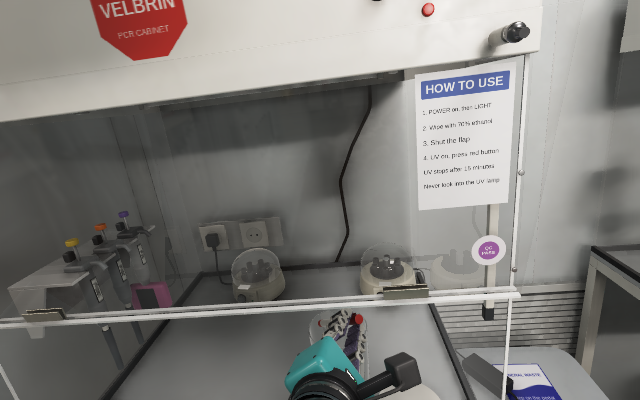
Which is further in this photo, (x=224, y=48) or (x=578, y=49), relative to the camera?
(x=578, y=49)

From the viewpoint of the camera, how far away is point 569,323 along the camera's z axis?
1072 mm

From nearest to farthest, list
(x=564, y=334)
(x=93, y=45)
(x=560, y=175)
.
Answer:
(x=93, y=45) → (x=560, y=175) → (x=564, y=334)

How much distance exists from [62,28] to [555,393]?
3.778 ft

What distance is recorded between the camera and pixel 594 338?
0.997 meters

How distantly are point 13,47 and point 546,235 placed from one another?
123.2cm

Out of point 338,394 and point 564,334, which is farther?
point 564,334

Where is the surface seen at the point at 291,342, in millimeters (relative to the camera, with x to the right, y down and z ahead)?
(-65, 324, 732)

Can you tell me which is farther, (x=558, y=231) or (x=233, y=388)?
(x=558, y=231)

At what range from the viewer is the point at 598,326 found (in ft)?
3.227

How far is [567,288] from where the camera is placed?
1025mm

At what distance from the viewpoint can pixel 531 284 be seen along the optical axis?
1038 mm

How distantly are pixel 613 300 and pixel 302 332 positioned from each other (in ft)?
3.397

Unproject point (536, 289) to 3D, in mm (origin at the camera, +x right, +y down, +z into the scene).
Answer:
(696, 288, 1033)

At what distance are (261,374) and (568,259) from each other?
3.224 ft

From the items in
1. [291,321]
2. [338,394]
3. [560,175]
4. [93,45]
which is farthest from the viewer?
[560,175]

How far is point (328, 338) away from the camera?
33.9cm

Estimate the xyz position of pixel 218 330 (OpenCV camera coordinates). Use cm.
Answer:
(-25.3, 32.6, 80.3)

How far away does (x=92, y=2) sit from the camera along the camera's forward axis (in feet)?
0.961

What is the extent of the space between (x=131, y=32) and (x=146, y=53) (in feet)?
0.070

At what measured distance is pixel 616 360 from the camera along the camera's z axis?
3.660 ft

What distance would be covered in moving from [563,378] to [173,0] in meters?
1.130

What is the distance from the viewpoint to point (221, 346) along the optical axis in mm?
747
